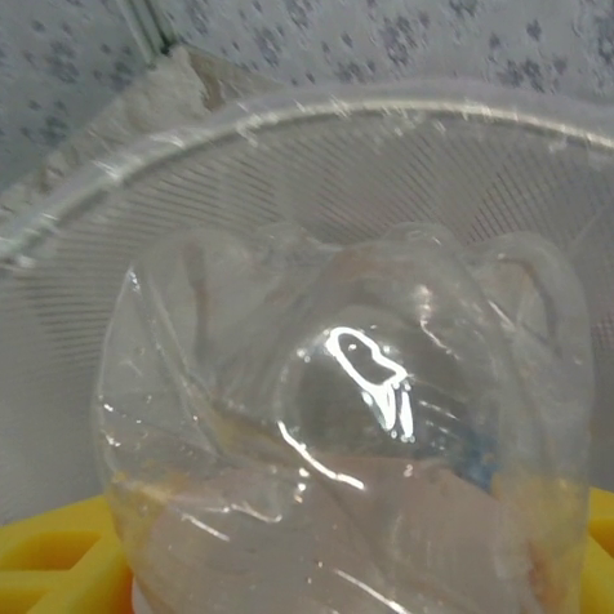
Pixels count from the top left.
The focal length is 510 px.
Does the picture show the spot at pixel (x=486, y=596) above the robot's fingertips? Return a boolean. False
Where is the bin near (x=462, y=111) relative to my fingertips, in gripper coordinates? Right 3.8 cm, up 6.0 cm, forward 9.4 cm
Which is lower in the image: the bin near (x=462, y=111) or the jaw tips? The jaw tips
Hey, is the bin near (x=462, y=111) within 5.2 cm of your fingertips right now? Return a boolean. False
